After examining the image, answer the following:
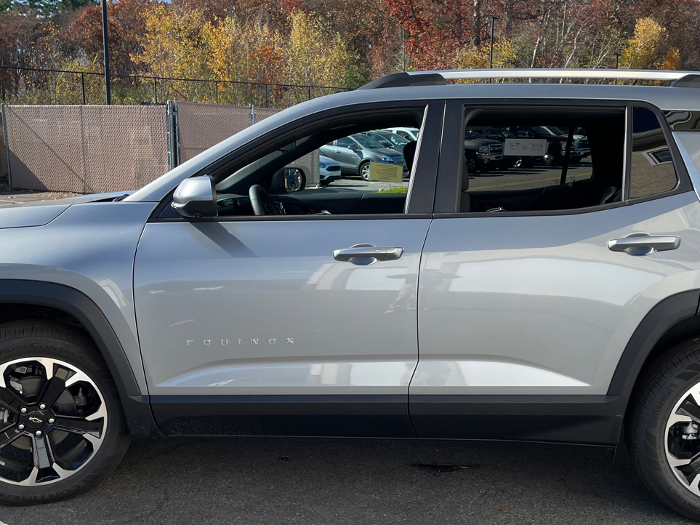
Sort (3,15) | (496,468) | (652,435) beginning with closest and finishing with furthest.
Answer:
(652,435)
(496,468)
(3,15)

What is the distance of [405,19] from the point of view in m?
42.2

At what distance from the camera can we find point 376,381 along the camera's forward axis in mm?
3467

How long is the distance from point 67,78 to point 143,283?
28.1m

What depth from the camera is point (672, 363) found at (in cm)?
342

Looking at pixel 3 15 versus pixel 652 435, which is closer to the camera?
pixel 652 435

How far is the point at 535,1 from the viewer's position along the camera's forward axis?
37.4m

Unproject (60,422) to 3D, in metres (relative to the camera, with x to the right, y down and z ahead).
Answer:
(-1.26, 0.70, 3.70)

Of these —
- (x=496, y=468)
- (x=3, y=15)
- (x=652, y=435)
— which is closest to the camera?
(x=652, y=435)

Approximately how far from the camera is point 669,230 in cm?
338

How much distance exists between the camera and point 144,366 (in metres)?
3.59

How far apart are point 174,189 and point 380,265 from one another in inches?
37.6

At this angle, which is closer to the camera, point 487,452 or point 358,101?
point 358,101

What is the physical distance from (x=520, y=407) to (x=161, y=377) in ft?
4.98

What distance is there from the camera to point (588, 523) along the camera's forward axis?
3513 millimetres

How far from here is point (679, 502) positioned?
136 inches

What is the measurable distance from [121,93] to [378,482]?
35.2 m

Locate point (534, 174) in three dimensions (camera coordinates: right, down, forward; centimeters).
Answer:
(85, -40, 386)

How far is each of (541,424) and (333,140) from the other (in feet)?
5.12

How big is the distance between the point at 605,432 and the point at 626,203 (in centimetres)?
96

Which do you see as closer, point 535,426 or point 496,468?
point 535,426

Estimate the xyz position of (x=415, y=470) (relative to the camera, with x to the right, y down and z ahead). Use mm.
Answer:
(327, 1041, 4125)

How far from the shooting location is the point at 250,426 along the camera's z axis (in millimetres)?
3600
